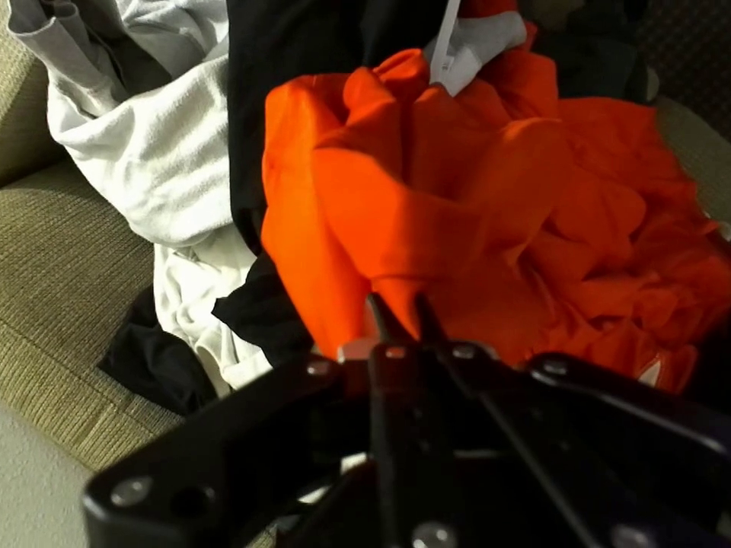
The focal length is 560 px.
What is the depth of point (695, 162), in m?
0.72
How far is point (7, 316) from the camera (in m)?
0.56
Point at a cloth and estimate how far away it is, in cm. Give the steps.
Location: (151, 360)
Endpoints: (119, 383), (184, 342)
Size in the image = sqrt((184 - 119)^2 + (383 - 342)^2) = 77 px
Physical size: about 7.8 cm
Distance = focal length * physical size / size in the image = 560 * 7.8 / 77 = 56.7 cm
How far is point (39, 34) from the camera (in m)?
0.42
